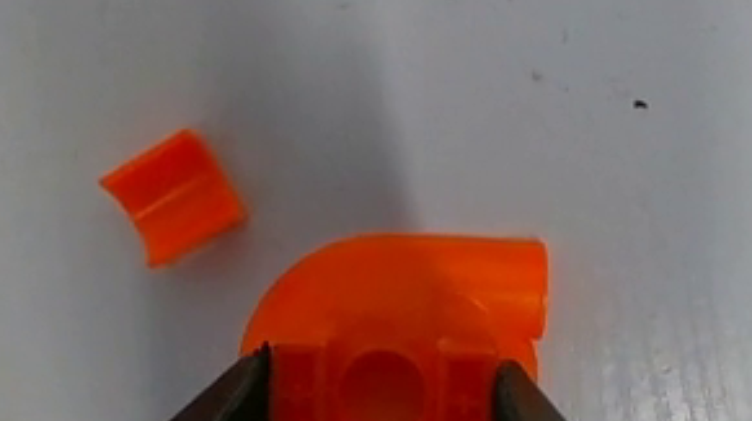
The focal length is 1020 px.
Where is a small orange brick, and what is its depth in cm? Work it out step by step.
Position in the image: (171, 192)
Opposite edges: (147, 151), (203, 245)
Span in pixels = √((203 - 147)² + (245 - 151)²) = 109 px
Physical span ≈ 1.7 cm
Depth = focal length · physical span / span in pixels = 1020 · 1.7 / 109 = 15.9 cm
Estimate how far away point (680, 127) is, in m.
0.161
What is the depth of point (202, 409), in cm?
12.1
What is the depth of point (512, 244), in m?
0.159
